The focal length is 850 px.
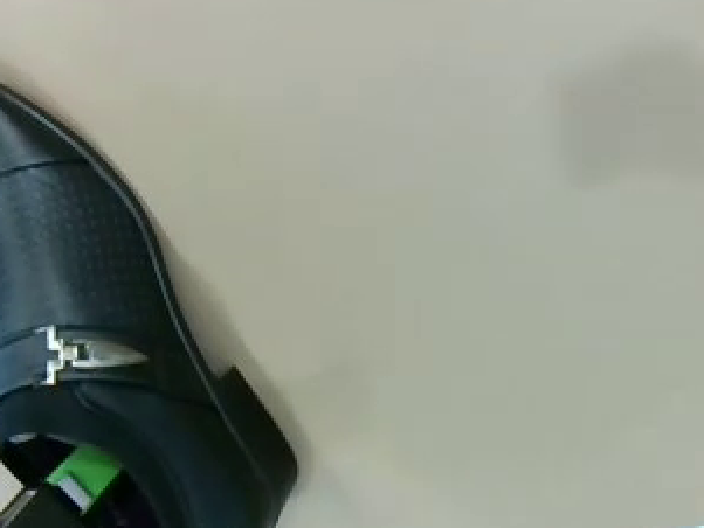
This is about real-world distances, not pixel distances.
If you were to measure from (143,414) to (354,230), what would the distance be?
11.4cm

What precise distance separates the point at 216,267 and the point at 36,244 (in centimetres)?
8.1

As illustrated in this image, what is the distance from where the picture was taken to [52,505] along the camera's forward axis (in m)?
0.338

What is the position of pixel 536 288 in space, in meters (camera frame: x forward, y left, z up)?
(0.320, -0.070, -0.009)

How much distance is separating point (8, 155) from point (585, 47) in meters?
0.246

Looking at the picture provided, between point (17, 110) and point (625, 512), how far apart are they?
325 mm

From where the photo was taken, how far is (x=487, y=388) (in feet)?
1.143

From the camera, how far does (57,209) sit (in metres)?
0.353

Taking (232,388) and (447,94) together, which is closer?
(447,94)

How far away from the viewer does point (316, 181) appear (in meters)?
0.339

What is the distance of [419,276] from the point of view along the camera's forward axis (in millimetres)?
338

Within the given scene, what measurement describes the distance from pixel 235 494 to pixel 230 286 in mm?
92

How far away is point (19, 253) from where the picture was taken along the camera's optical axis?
13.73 inches

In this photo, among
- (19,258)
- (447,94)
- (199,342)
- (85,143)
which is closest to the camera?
(447,94)

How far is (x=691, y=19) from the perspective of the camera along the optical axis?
0.837ft

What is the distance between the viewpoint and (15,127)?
0.358 metres

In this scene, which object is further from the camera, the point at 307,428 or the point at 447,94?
the point at 307,428

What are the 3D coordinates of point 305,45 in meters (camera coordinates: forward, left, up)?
(0.315, 0.019, 0.082)

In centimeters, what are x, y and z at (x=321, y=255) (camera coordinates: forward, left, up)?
(35.3, 1.3, 0.3)

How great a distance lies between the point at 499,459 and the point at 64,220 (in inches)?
8.48

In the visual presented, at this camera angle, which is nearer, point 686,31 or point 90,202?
point 686,31

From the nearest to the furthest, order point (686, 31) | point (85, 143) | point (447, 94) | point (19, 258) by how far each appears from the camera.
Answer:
point (686, 31), point (447, 94), point (19, 258), point (85, 143)

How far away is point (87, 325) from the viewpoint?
340 mm
